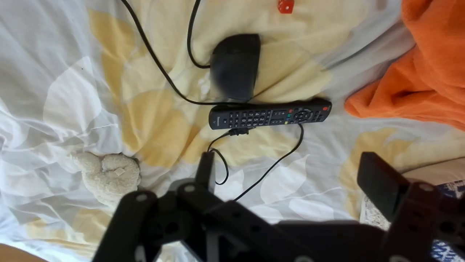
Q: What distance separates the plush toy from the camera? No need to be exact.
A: About 53 cm.
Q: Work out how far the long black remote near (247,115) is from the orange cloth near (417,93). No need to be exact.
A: About 27 cm.
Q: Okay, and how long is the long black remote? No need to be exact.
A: About 21 cm.
